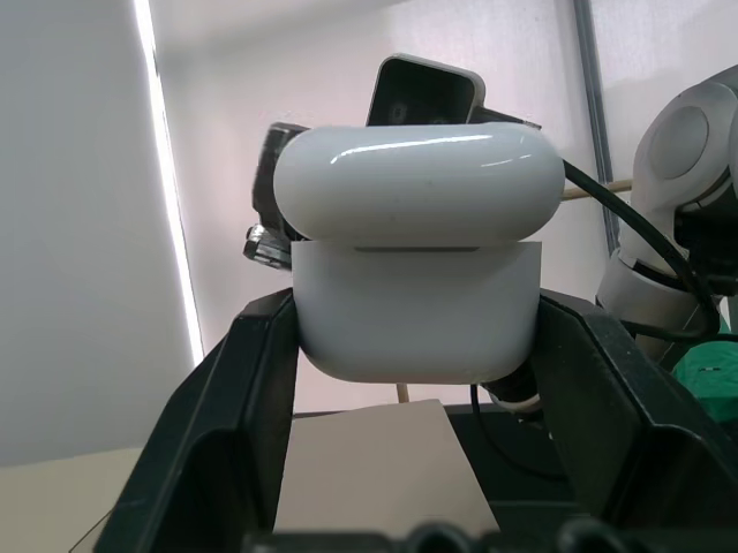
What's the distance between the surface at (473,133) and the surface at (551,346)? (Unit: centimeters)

Estimated: 4.2 cm.

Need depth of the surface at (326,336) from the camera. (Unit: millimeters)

91 mm from the camera.

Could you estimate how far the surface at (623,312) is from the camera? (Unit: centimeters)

The camera is 27.5 cm from the surface at (623,312).

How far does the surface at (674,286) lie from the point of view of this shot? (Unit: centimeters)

The depth is 24.9 cm.

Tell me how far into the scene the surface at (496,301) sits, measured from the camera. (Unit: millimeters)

86 mm.

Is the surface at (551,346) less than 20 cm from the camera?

yes

